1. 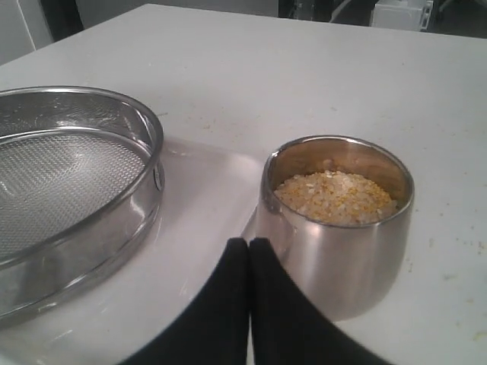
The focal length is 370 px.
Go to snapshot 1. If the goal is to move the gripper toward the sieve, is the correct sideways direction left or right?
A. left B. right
A.
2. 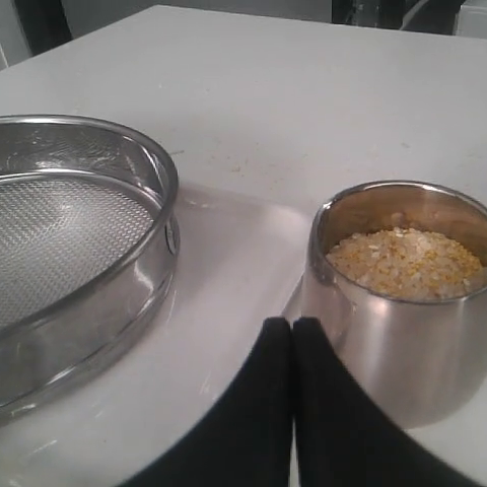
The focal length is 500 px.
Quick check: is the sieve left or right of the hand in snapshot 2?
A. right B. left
B.
